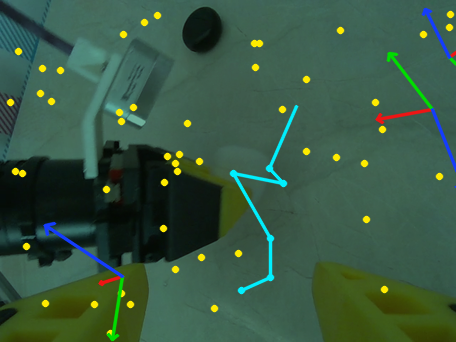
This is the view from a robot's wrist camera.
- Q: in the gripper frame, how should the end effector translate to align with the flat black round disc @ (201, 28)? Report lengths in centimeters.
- 2.8cm left; 7.8cm up
